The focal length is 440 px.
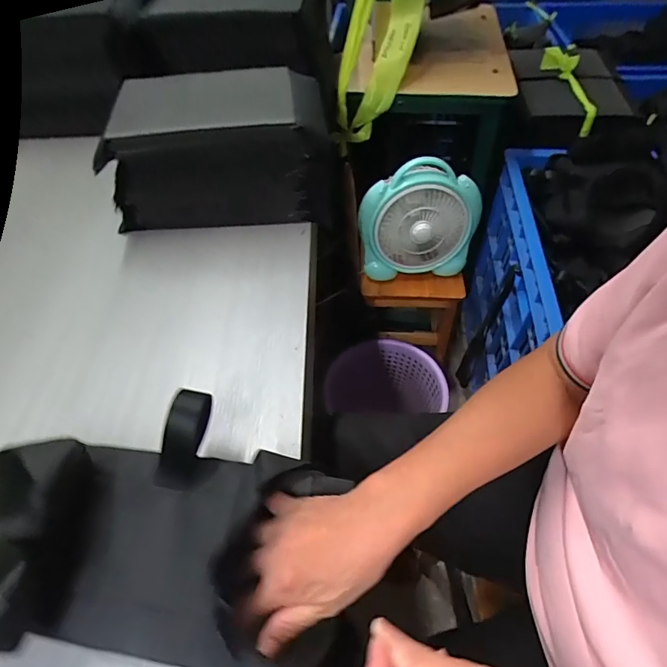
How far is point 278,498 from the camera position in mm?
371

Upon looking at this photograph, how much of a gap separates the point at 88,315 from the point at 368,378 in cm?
54.3

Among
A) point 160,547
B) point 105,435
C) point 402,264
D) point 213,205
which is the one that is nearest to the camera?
point 160,547

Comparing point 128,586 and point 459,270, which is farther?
point 459,270

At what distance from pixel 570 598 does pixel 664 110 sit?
1.308 metres

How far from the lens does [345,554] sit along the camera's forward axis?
1.031 ft

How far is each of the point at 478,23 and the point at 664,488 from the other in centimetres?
118.6

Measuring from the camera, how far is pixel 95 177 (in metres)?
0.537

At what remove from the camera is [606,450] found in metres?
0.271

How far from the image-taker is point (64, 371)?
51.6cm

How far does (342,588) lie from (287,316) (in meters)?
0.291

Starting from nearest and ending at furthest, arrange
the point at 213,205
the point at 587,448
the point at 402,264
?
1. the point at 587,448
2. the point at 213,205
3. the point at 402,264

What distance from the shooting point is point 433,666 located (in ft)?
0.860

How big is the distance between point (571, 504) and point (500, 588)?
0.194 m

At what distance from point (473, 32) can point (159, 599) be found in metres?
1.264

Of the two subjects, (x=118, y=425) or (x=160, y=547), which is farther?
(x=118, y=425)

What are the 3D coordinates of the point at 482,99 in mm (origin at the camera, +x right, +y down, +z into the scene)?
(273, -430, 803)

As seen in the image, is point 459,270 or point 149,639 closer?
point 149,639

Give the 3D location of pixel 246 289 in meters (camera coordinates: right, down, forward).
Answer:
(-0.107, -0.054, 0.537)

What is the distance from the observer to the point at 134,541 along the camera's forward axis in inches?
13.06

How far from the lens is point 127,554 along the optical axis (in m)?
0.327

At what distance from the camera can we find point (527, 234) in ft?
2.778

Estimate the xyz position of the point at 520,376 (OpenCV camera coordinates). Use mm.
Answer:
(159, 37, 373)
